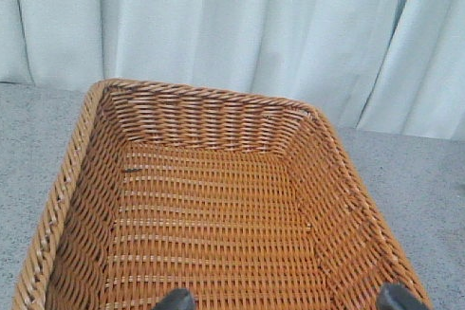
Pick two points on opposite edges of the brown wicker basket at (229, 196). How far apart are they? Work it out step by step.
Real span: about 24.4 cm
Opposite edges: (42, 217), (395, 239)
Span in pixels = sqrt((395 - 42)^2 + (239 - 217)^2) = 354 px
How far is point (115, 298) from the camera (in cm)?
32.2
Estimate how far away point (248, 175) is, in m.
0.48
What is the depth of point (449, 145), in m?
0.72
